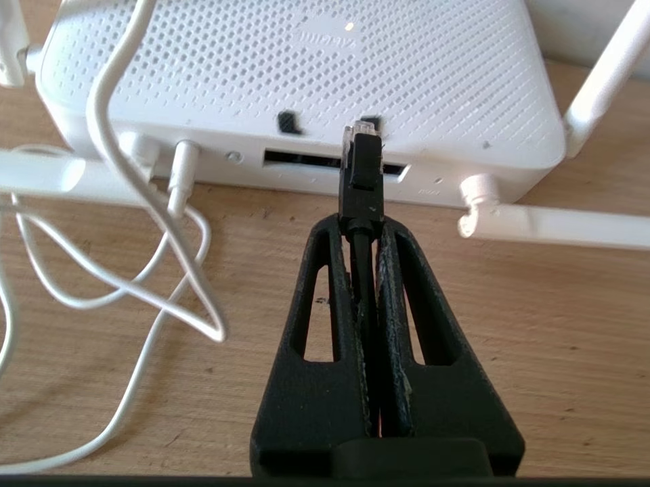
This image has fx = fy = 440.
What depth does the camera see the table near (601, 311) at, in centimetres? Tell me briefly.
The table near (601, 311) appears at a camera distance of 18.5 centimetres.
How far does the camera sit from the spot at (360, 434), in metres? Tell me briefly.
The distance from the camera to the spot at (360, 434) is 0.069 metres.
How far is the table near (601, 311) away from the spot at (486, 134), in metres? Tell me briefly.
The estimated distance from the spot at (486, 134) to the table near (601, 311) is 0.091 metres.
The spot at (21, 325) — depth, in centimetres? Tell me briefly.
The spot at (21, 325) lies at roughly 14.3 centimetres from the camera.
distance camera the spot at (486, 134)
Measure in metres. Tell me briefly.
The depth of the spot at (486, 134) is 0.170 metres.
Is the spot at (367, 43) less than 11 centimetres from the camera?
Nope.
